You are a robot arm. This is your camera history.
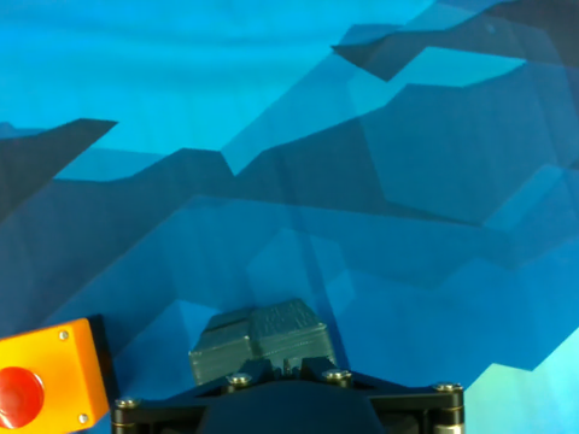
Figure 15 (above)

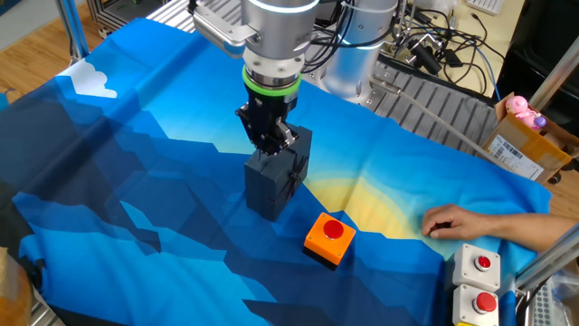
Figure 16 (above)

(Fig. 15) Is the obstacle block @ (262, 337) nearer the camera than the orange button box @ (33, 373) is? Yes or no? yes
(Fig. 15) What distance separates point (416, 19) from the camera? 450 mm
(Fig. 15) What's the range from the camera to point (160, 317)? 445 mm
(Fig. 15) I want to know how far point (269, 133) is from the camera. 449 mm
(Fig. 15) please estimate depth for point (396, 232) 447 mm
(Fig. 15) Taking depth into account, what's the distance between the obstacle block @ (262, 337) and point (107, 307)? 200 mm
